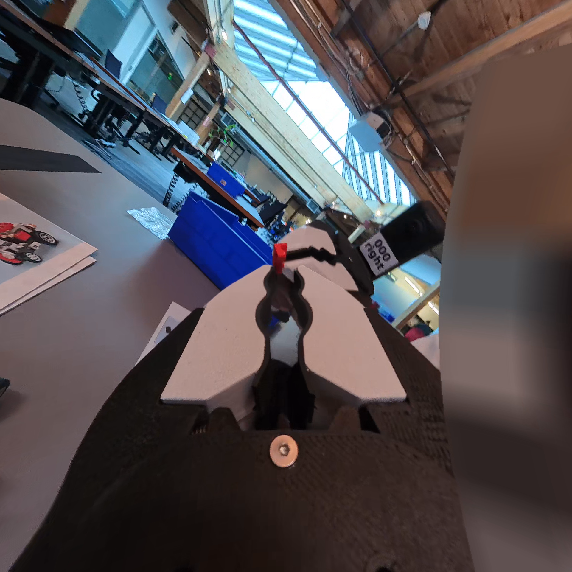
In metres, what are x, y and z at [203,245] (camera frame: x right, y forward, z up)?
(-0.155, 0.451, 0.076)

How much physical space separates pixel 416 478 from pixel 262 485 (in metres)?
0.03

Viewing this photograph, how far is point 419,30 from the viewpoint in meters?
2.67

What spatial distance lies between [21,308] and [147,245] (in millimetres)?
232

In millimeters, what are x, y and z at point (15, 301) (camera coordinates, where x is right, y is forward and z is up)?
(-199, 177, -11)

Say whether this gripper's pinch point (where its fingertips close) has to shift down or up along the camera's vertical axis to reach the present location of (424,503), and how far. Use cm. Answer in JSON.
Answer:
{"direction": "down", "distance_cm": 4.8}

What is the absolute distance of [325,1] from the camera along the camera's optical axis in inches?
122.24

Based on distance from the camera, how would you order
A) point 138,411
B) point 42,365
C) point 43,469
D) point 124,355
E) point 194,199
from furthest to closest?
point 194,199, point 124,355, point 42,365, point 43,469, point 138,411

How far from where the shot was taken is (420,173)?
14.189 feet

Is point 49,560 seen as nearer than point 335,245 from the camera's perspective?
Yes

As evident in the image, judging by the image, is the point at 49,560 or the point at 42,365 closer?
the point at 49,560

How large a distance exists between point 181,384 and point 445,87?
171.05 inches

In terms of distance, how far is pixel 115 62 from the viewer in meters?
3.49

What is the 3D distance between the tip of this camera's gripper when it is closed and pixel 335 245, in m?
0.10

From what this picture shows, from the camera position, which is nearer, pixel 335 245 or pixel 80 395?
pixel 80 395

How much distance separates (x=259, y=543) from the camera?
0.126ft

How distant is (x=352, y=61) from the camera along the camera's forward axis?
343.2 centimetres

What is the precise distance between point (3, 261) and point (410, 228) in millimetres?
351

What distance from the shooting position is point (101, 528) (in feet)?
0.13

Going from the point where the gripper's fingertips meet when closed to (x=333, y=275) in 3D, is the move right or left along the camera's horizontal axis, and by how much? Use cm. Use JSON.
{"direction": "right", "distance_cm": 3.7}

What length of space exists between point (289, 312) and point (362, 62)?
15.215 ft

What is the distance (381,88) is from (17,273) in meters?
4.76

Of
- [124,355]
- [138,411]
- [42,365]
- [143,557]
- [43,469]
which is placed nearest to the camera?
[143,557]

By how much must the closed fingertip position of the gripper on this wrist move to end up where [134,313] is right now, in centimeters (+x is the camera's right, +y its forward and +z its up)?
(-15.9, 10.8, -3.9)

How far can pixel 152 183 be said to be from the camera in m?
3.47

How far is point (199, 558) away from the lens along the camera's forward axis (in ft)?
0.12

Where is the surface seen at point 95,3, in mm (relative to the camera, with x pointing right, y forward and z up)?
(-3224, 4062, 4777)
